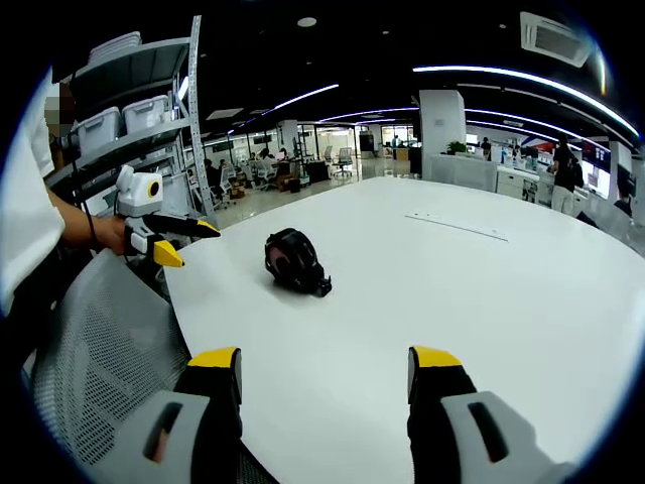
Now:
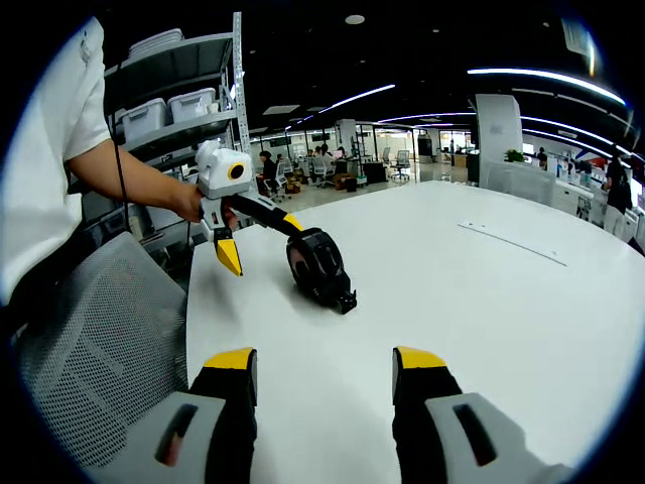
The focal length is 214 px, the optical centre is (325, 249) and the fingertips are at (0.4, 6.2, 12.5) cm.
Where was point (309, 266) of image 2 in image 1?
[291, 260]
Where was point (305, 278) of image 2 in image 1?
[286, 272]
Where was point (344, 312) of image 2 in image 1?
[323, 295]
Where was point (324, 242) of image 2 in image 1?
[300, 239]
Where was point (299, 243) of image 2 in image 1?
[280, 242]
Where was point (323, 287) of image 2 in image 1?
[303, 277]
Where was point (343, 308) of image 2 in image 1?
[321, 292]
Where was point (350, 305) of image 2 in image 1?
[326, 288]
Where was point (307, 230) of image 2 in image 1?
[284, 230]
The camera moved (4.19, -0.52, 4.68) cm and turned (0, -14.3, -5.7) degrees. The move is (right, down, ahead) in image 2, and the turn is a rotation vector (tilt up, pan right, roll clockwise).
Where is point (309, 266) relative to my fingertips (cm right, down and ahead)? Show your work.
Match in image 1: (291, 260)
Lens distortion: small
With the camera's turn undone = (291, 260) rotated by (0, 14.3, 5.7) degrees = (344, 259)
Parallax in x = 344 − 309 = 35 px
Pixels from centre = 344 − 325 = 19 px
Depth = (focal length × move right − pixels from centre × move ahead) ÷ parallax = (214 × 4.19 − 19 × 4.68) ÷ 35 = (896.66 − 88.92) ÷ 35 = 807.74 ÷ 35 = 23.1 cm
Right of the camera = (x − centre x) × depth ÷ focal length = (309 − 325) × 23.1 ÷ 214 = -1.7 cm
Down from the camera = (y − centre y) × depth ÷ focal length = (266 − 249) × 23.1 ÷ 214 = 1.8 cm
Offset = (right, down, depth) − fingertips = (-1.7, 1.8, 23.1) − (0.4, 6.2, 12.5) = (-2.1, -4.4, 10.6) cm
Would closing now pinch that exact spot? no
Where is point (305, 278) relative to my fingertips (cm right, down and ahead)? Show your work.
Match in image 1: (286, 272)
Lens distortion: small
With the camera's turn undone = (286, 272) rotated by (0, 14.3, 5.7) degrees = (338, 270)
Parallax in x = 338 − 305 = 33 px
Pixels from centre = 338 − 325 = 13 px
Depth = (focal length × move right − pixels from centre × move ahead) ÷ parallax = (214 × 4.19 − 13 × 4.68) ÷ 33 = (896.66 − 60.84) ÷ 33 = 835.82 ÷ 33 = 25.3 cm
Right of the camera = (x − centre x) × depth ÷ focal length = (305 − 325) × 25.3 ÷ 214 = -2.4 cm
Down from the camera = (y − centre y) × depth ÷ focal length = (278 − 249) × 25.3 ÷ 214 = 3.4 cm
Offset = (right, down, depth) − fingertips = (-2.4, 3.4, 25.3) − (0.4, 6.2, 12.5) = (-2.8, -2.8, 12.8) cm
Would closing now pinch that exact spot? no
